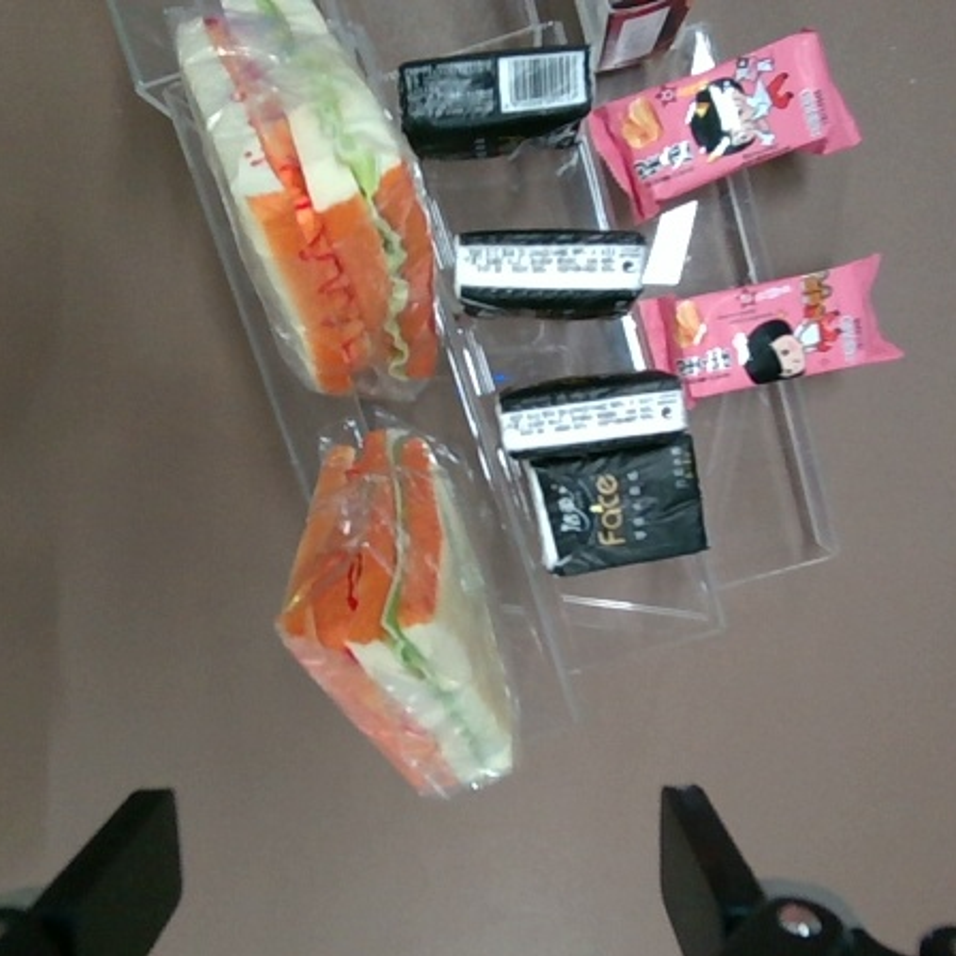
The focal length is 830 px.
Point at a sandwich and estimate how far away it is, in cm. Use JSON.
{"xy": [393, 604], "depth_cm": 23.1}
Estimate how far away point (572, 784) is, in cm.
50.6
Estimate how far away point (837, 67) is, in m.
0.433
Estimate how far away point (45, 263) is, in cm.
45.6
